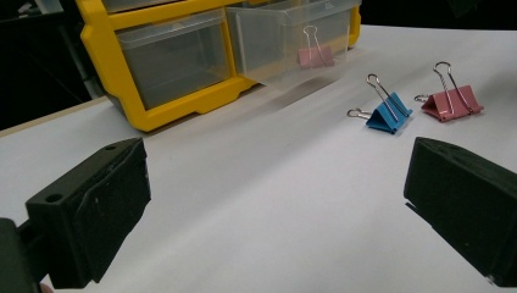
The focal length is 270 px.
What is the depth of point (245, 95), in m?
0.348
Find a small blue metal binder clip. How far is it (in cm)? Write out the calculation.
Position in the image: (388, 117)
Edge pixels: (371, 127), (389, 94)
Size in pixels = √((389 − 371)² + (127 − 94)²) = 38 px
True size ≈ 3.6 cm
Depth = focal length × true size / size in pixels = 270 × 3.6 / 38 = 25.6 cm
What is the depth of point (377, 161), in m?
0.212
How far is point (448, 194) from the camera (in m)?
0.064
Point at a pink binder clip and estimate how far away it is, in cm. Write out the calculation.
Position in the image: (315, 57)
Edge pixels: (316, 27), (316, 66)
Size in pixels = 66 − 27 = 39 px
True size ≈ 4.2 cm
Depth = focal length × true size / size in pixels = 270 × 4.2 / 39 = 29.1 cm
